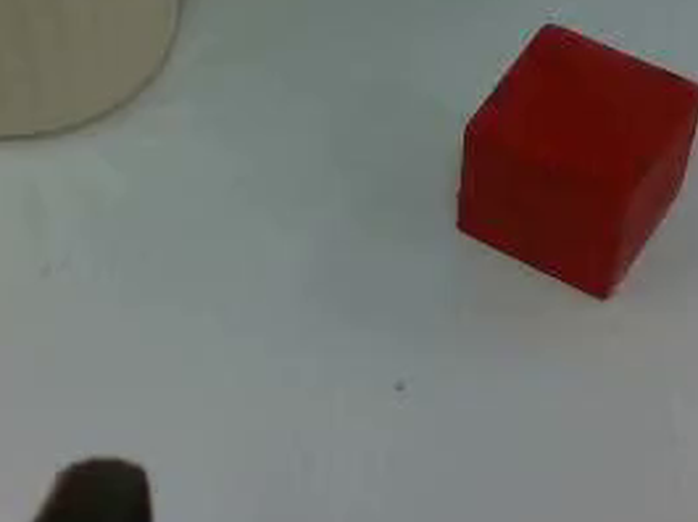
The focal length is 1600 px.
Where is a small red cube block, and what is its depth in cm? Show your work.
Position in the image: (583, 162)
Opposite edges: (523, 261), (623, 51)
Size in the image = √((623 - 523)² + (261 - 51)²) = 233 px
Actual size ≈ 6.7 cm
Depth = focal length · actual size / size in the image = 1600 · 6.7 / 233 = 46.0 cm
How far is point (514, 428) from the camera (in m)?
0.435
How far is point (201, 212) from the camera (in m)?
0.492
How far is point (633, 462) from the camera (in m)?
0.427
